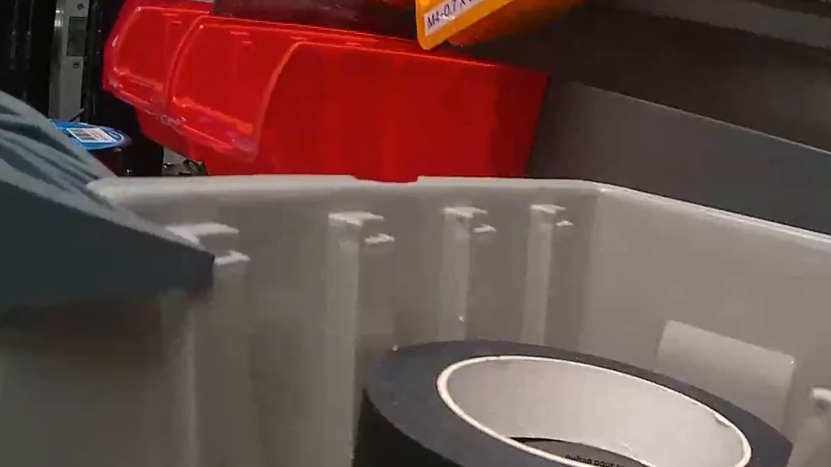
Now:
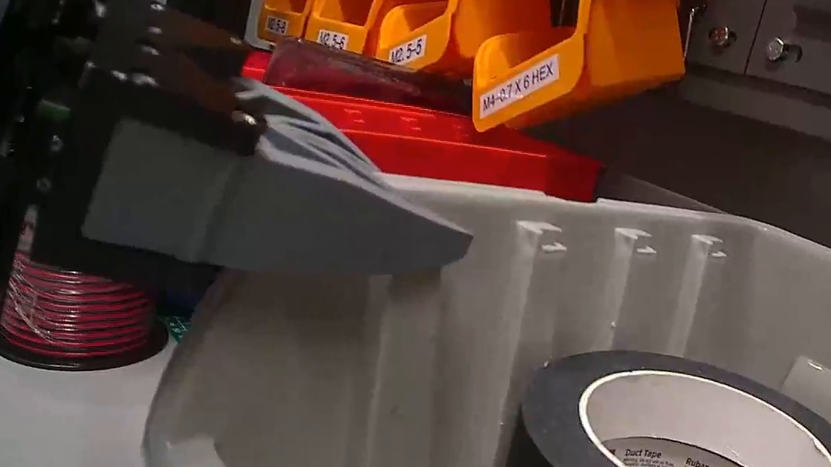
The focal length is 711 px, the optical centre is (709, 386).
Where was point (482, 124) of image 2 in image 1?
[427, 41]
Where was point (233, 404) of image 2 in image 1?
moved
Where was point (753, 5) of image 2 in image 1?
out of view
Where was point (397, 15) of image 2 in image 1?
out of view
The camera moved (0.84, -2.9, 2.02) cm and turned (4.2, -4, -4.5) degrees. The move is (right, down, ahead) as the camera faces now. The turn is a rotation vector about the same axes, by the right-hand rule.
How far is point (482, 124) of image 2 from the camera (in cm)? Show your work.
In image 1: (427, 41)
Lens distortion: too large to triangulate
Depth by eye ~ 34.9 cm
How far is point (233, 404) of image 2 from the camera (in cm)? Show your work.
In image 1: it moved, so can't triangulate
Depth by eye ~ 15.5 cm
